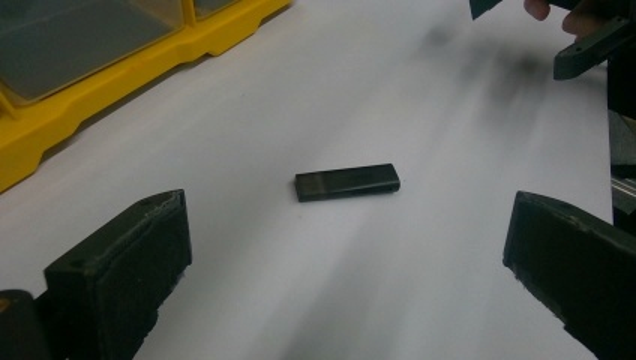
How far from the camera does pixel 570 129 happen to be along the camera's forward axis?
274mm

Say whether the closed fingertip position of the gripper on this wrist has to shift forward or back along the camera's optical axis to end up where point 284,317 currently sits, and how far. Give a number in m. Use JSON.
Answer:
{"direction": "forward", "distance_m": 0.039}

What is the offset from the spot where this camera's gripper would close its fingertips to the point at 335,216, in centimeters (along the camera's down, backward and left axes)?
(1.4, -7.6, 0.0)

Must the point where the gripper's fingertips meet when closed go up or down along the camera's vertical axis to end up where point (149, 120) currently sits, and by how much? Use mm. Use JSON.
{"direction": "up", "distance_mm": 46}

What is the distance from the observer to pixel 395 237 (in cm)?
18.7

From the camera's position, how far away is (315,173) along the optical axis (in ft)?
0.636

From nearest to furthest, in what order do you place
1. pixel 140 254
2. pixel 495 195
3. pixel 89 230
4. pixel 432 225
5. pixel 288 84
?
pixel 140 254
pixel 89 230
pixel 432 225
pixel 495 195
pixel 288 84

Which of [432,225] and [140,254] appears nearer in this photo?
[140,254]

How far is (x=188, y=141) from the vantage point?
20.4 cm

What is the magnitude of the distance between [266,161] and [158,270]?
0.445 ft

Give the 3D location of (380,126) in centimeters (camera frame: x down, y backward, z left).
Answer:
(-4.0, -24.1, -4.6)

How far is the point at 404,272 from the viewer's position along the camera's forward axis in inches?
6.91

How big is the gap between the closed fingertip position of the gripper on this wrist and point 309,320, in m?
0.073

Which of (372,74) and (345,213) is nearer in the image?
(345,213)

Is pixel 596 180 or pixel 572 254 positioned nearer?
pixel 572 254

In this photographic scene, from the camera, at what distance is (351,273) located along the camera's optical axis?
171 millimetres

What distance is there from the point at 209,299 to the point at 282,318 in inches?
1.41

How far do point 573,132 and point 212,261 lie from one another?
0.987 feet

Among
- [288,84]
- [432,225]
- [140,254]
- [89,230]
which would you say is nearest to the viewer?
[140,254]

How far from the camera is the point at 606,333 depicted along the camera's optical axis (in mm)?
65

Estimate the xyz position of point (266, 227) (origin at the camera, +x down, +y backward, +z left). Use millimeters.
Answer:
(26, -179, 29)

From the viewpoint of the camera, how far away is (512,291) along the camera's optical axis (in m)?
0.178

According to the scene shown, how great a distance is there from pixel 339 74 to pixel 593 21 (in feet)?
0.689

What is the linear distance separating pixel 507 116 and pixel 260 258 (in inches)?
9.29

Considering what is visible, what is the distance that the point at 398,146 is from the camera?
231mm

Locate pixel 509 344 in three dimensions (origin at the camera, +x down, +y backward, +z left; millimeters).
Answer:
(82, -161, -95)

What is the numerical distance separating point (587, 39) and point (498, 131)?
0.078m
